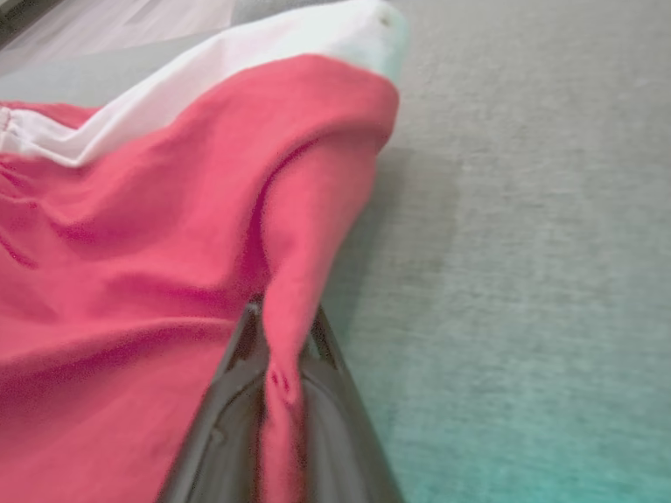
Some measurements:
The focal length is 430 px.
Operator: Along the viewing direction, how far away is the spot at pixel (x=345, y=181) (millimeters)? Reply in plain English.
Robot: The camera's distance to the spot at pixel (x=345, y=181) comes out to 95mm.
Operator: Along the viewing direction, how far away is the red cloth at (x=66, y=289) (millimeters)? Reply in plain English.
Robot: The camera's distance to the red cloth at (x=66, y=289) comes out to 102mm.
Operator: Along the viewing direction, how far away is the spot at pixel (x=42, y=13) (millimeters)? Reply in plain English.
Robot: The camera's distance to the spot at pixel (x=42, y=13) comes out to 1979mm.
